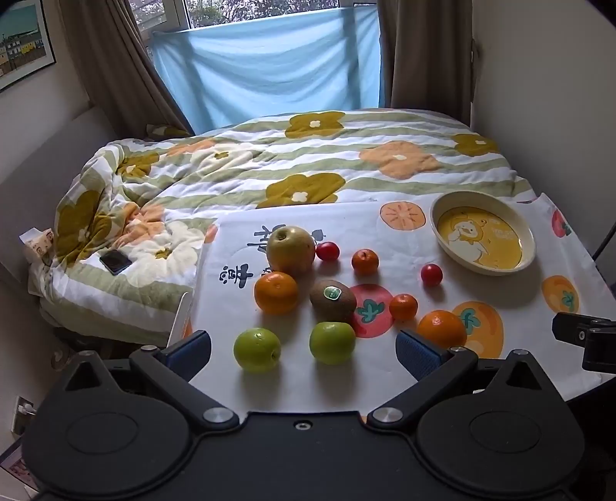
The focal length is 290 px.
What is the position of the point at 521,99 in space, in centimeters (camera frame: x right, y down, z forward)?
(95.5, -73.4, 81.5)

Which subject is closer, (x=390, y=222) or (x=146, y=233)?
(x=390, y=222)

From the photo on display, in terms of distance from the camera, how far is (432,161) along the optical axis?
36.67 inches

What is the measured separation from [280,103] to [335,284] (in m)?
1.535

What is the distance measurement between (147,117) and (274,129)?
0.926 m

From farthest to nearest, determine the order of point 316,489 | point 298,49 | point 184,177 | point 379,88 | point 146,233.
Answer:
point 379,88 → point 298,49 → point 184,177 → point 146,233 → point 316,489

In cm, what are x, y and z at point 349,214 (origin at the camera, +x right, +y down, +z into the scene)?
(8.3, -9.4, 50.7)

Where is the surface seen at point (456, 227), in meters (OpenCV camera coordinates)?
(0.265, -0.069, 0.447)

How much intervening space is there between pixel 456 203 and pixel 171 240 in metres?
0.794

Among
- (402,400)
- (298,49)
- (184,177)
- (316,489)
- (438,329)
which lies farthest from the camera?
(298,49)

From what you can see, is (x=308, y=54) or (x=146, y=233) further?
(x=308, y=54)

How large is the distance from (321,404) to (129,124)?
6.210 feet

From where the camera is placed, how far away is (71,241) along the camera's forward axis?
794 millimetres

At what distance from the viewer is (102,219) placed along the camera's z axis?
33.10 inches

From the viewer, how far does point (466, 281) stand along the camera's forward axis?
380 millimetres

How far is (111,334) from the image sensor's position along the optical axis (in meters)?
0.727

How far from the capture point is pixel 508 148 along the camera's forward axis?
103.8 cm

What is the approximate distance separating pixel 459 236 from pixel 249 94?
1.532 metres

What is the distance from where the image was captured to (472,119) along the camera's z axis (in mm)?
1280

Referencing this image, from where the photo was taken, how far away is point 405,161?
0.939 m

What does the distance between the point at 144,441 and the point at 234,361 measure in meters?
0.316

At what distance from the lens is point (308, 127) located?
120.1 centimetres

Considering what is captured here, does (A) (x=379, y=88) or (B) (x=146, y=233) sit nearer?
(B) (x=146, y=233)
